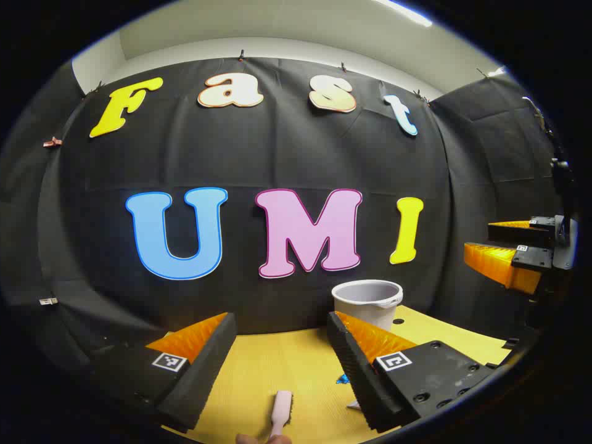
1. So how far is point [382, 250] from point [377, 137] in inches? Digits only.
16.1
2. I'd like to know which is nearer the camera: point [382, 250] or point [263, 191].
point [263, 191]
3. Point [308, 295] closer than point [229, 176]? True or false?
false
